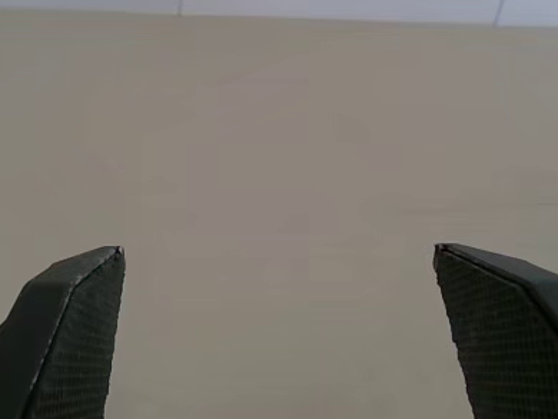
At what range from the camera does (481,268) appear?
89 millimetres

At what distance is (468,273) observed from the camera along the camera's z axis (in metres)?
0.093

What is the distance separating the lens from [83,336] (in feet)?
0.251

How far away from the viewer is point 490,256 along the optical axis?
0.093 metres

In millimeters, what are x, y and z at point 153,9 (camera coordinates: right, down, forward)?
(-125, -203, 569)

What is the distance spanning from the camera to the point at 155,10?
57.1 cm

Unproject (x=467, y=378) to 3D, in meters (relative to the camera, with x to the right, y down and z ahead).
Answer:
(0.031, 0.028, 0.098)

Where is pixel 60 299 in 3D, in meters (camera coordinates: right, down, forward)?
(-0.028, 0.011, 0.070)

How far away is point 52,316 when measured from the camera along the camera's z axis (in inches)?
2.66

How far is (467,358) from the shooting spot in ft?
0.317

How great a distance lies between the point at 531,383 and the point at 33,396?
61 millimetres

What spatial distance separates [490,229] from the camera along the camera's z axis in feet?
0.973

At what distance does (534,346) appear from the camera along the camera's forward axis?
7.5 centimetres
